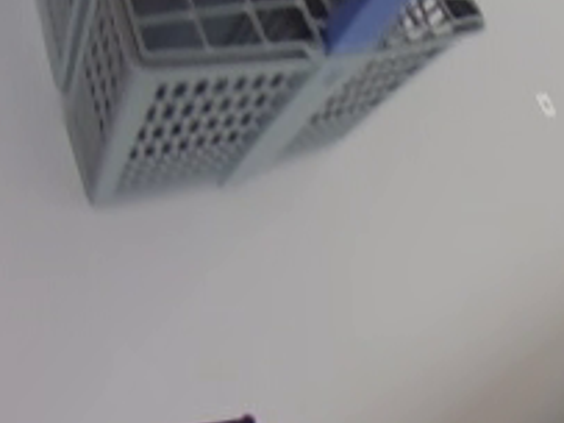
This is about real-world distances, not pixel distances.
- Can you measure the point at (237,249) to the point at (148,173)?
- I'd say 2.6 in.
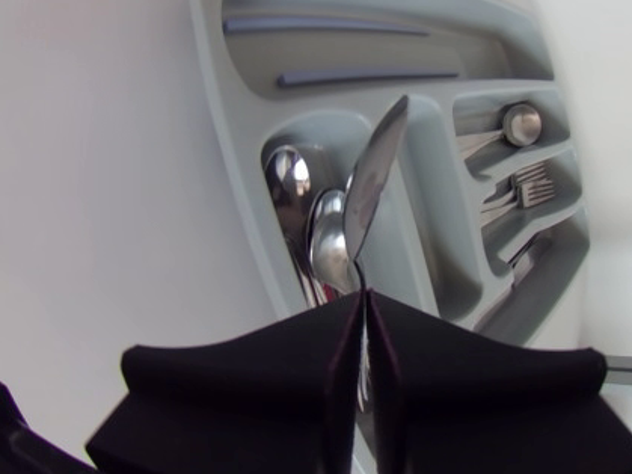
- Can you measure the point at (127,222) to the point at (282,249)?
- I'd say 2.8 in.
